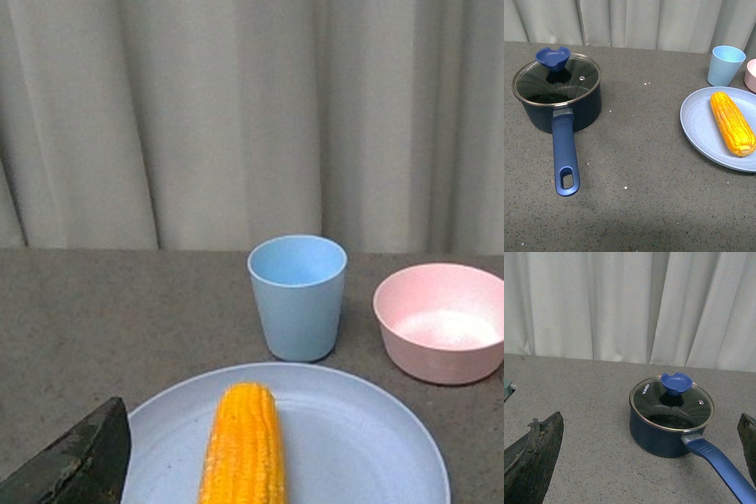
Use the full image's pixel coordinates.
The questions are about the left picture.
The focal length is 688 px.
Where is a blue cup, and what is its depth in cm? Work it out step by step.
Pixel: (298, 294)
Endpoints: (255, 298), (341, 298)
Apparent size = 341 − 255 = 86 px
True size ≈ 6.6 cm
Depth = focal length × true size / apparent size = 688 × 6.6 / 86 = 52.8 cm
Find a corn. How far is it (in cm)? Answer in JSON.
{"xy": [239, 494], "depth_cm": 37.6}
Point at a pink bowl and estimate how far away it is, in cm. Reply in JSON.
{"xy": [448, 324], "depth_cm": 59.0}
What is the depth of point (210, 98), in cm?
63.2
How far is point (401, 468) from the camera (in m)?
0.441
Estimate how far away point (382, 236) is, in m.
0.711
